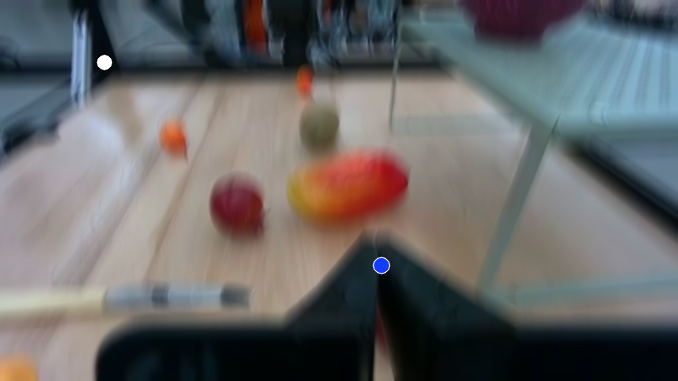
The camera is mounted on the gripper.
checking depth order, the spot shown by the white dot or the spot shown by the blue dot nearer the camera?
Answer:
The spot shown by the blue dot.
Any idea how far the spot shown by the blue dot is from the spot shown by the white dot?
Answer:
776 millimeters.
